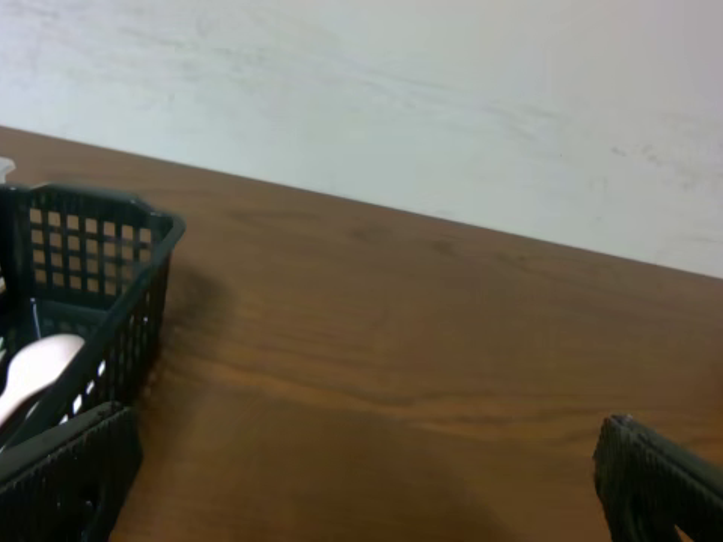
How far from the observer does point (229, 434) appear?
29.2cm

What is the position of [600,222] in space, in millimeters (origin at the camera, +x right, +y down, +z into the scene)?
(296, -61, 603)

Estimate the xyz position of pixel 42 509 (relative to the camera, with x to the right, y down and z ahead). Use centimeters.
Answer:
(-4.6, 3.4, 7.0)

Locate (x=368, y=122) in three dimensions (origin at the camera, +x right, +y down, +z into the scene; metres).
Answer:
(0.008, -0.168, 0.553)

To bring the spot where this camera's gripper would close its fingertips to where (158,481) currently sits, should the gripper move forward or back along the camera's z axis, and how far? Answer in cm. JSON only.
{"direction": "forward", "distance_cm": 16.3}

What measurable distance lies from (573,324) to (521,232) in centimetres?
17.6

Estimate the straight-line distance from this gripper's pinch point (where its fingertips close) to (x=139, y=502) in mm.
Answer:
207

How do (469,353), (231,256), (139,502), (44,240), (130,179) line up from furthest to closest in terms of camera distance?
1. (130,179)
2. (231,256)
3. (469,353)
4. (44,240)
5. (139,502)

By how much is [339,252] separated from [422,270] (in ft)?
0.286

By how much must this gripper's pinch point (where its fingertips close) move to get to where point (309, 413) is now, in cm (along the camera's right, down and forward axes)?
(-3.4, 5.8, 22.2)

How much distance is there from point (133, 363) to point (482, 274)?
35.4 cm

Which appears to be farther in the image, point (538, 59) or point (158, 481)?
point (538, 59)

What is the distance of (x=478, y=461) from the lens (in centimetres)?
31.0

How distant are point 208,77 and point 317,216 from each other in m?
0.194

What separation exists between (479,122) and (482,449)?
1.203 ft

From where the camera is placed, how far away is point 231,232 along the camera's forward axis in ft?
1.611

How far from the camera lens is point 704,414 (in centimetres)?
39.3

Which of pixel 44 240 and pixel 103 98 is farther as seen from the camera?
pixel 103 98

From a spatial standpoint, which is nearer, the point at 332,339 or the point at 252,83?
the point at 332,339

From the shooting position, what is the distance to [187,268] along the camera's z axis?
0.426m

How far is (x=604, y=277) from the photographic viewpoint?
57.2 cm

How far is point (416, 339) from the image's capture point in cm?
40.4

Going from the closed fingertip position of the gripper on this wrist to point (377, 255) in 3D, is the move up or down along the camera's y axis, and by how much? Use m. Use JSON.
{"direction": "up", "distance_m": 0.051}

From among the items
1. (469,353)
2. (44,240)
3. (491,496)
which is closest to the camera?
(491,496)

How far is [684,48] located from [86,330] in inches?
23.94

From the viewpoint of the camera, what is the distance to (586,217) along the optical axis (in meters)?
0.600

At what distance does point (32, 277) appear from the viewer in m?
0.338
